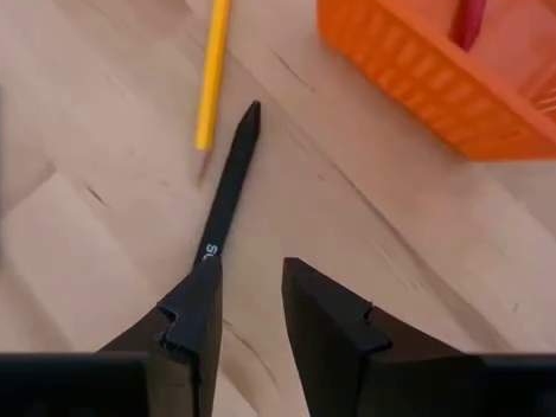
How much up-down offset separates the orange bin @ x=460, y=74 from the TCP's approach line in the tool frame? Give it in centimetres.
Up 5.3cm
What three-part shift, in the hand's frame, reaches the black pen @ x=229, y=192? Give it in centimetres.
Left 0.7cm, up 0.5cm, forward 5.6cm
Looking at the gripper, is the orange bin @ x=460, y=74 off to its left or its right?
Right
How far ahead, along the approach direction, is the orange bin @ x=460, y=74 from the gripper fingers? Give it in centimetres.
Approximately 2.4cm
